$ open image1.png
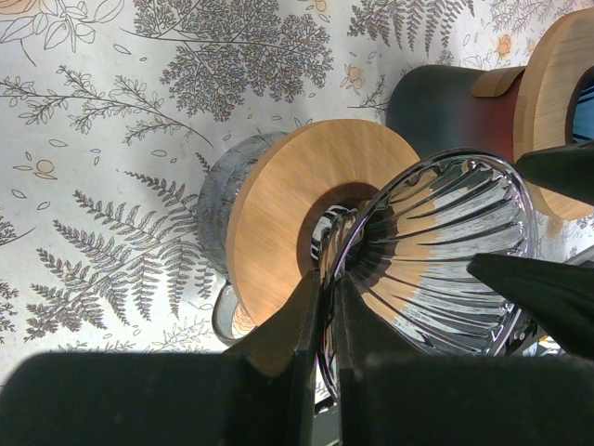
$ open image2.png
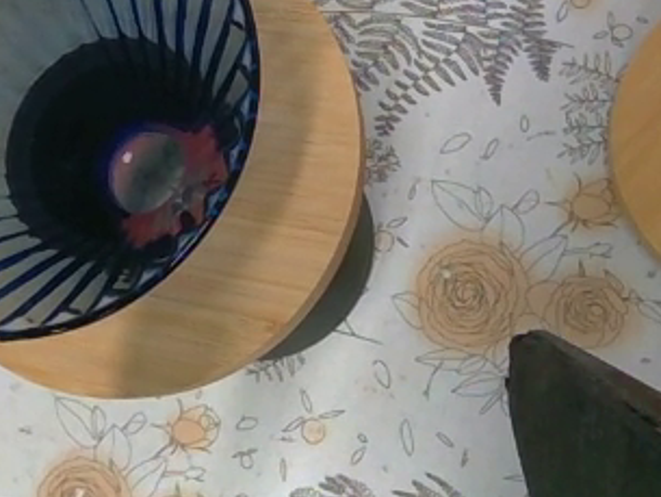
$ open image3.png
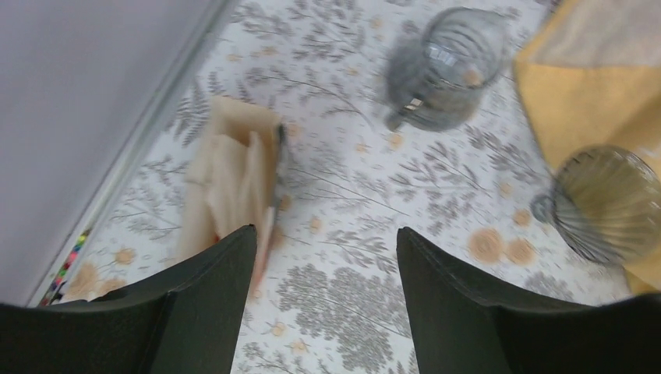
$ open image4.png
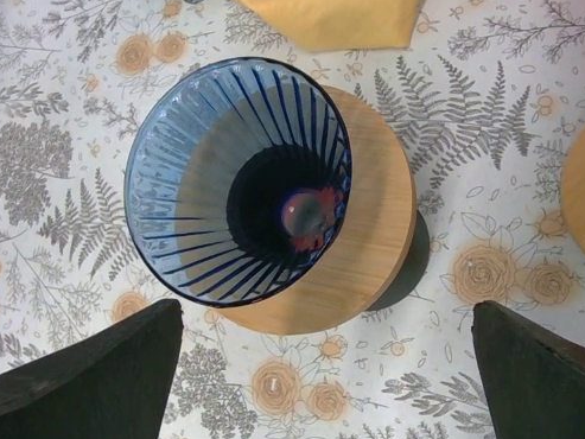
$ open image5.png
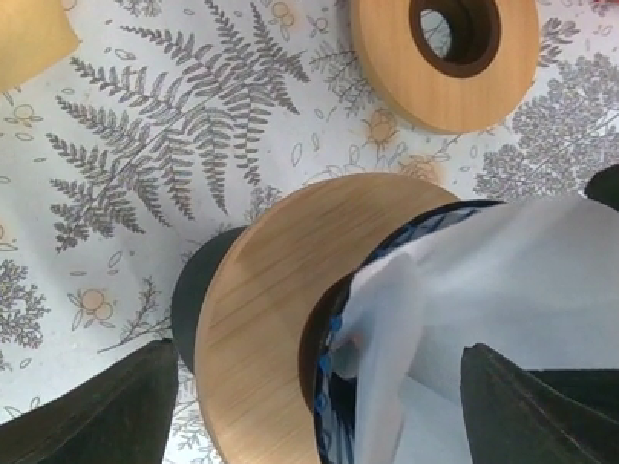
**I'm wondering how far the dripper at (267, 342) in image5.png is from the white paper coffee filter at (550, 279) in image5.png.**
8.5 centimeters

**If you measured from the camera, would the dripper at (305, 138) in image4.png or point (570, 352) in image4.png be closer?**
point (570, 352) in image4.png

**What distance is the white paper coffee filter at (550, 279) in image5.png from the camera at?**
15.3 centimeters

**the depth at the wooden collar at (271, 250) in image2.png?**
21.8 centimeters

